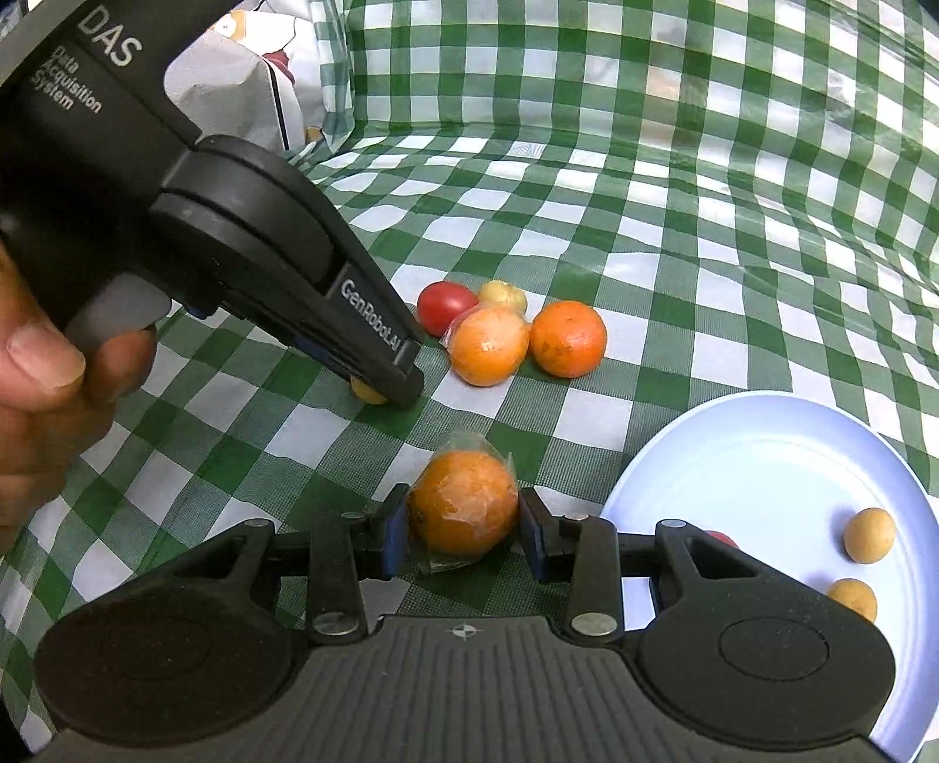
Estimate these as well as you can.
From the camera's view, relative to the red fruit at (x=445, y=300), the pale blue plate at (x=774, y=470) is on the right.
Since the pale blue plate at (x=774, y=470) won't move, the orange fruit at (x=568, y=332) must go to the right in the image to meet it.
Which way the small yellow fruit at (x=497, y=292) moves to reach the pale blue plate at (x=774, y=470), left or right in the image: right.
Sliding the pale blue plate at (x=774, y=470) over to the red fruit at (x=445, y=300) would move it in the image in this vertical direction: up.
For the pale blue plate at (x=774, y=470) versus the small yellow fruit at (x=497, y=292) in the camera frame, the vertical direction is down.
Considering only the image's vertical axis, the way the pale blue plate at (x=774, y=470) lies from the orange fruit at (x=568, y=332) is down.
